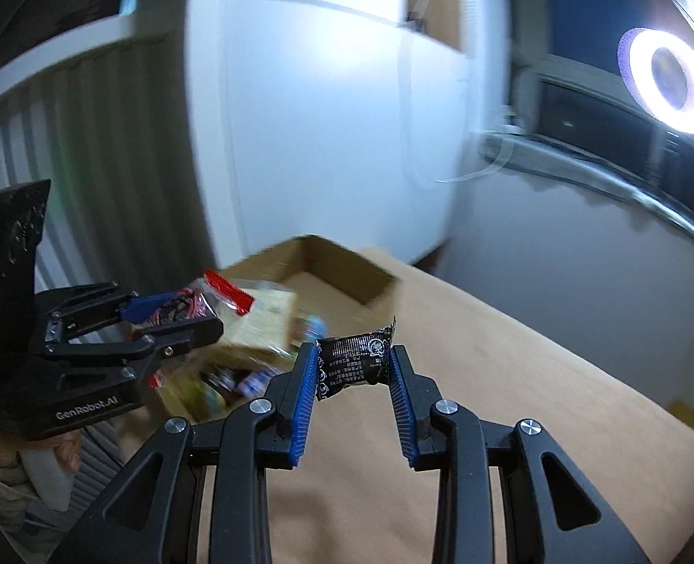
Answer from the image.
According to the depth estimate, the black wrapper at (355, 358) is 11.7 centimeters from the camera.
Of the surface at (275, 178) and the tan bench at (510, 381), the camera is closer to the tan bench at (510, 381).
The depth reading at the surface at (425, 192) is 59.8 centimeters.
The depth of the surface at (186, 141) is 22.7 centimeters.
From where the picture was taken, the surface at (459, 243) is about 79.4 centimeters away.
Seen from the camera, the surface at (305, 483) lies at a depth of 18.4 centimeters.
